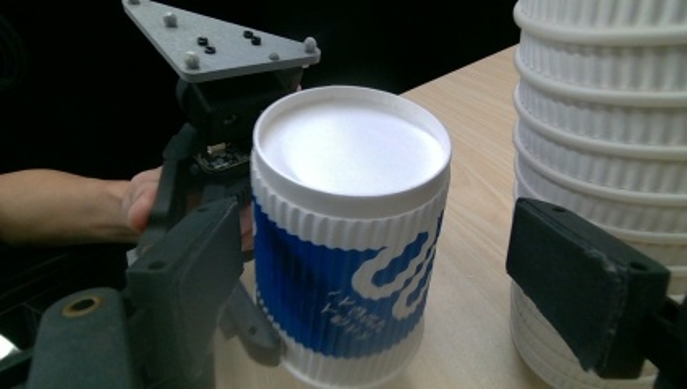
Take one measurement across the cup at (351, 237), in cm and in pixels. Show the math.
True size ≈ 5.8 cm
Opposite edges: (256, 237), (438, 237)
Apparent size = 438 - 256 = 182 px
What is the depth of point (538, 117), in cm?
11.2
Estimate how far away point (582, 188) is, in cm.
10.6
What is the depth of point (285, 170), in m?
0.101
